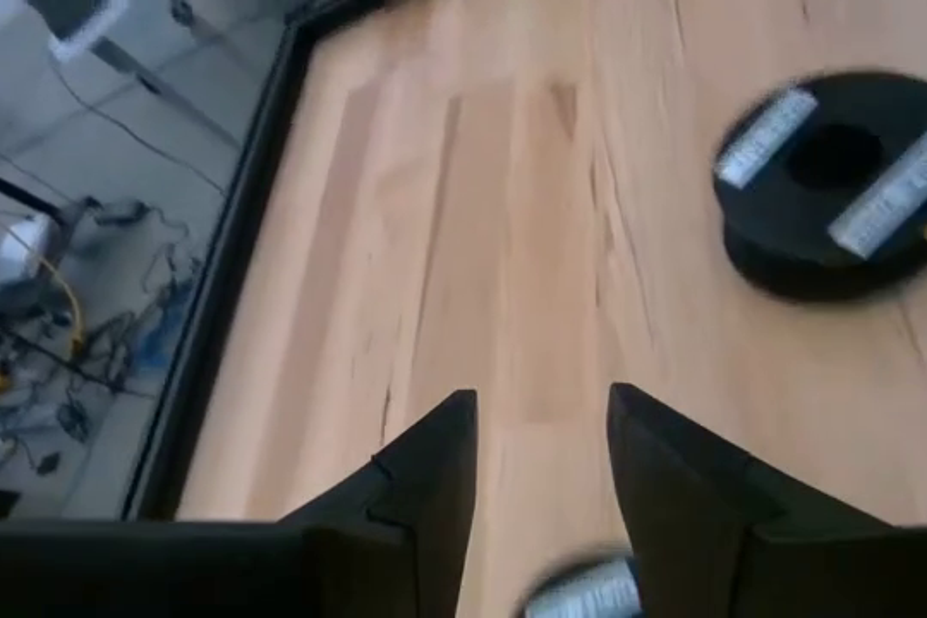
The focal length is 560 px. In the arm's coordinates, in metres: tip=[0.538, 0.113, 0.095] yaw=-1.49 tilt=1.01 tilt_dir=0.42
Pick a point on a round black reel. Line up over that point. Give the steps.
Round black reel: pixel (878, 110)
Going straight down, the gripper lands at: (667, 511)
Error right in the image ~ 0.089 m
Error up in the image ~ 0.094 m
Image right, in the arm's axes = (cos(yaw), sin(yaw)) = (cos(-1.49), sin(-1.49)) = (0.081, -0.997)
Image up, in the arm's axes = (-sin(yaw), cos(yaw)) = (0.997, 0.081)
Move = error right * image right + error up * image up = 0.089 * (0.081, -0.997) + 0.094 * (0.997, 0.081) = (0.101, -0.081) m
Target = tip + move = (0.538, 0.113) + (0.101, -0.081) = (0.639, 0.032) m
Distance to move = sqrt(0.101**2 + (-0.081)**2) = 0.129 m
Lined up before the move (within 0.02 m)? 0.129 >= 0.02, so no
